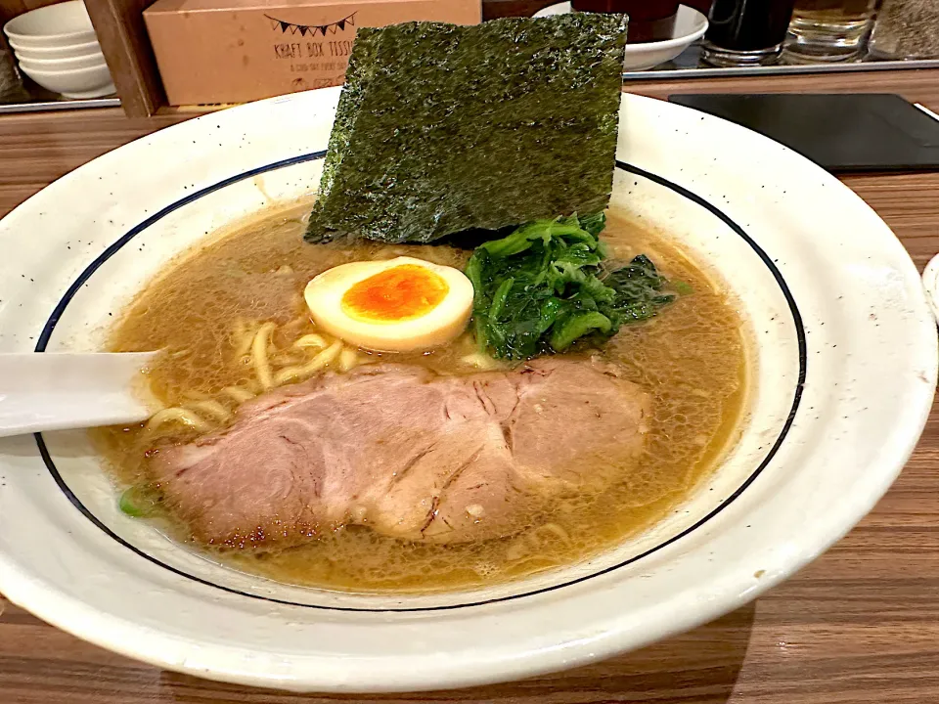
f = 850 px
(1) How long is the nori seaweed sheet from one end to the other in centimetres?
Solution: 10.8 cm.
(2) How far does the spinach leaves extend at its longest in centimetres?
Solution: 6.1 cm.
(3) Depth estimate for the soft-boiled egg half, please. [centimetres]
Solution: 27.3 cm.
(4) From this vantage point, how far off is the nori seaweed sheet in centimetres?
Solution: 28.9 cm.
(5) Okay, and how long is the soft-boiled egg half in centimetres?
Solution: 5.3 cm.
